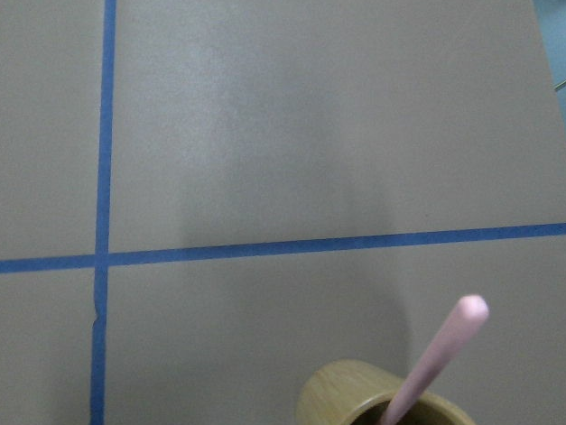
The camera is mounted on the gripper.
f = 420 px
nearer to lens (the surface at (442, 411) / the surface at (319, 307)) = the surface at (442, 411)
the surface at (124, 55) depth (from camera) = 36.3 centimetres
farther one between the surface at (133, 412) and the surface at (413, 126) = the surface at (413, 126)
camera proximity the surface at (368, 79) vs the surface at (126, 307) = the surface at (126, 307)
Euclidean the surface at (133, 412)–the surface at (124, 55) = 29.0 centimetres
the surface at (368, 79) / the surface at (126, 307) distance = 27.9 centimetres
